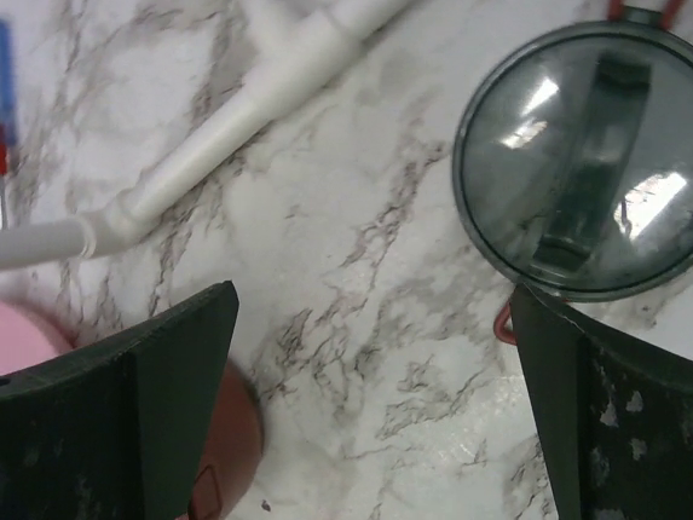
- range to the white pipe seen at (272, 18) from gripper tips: 195 millimeters.
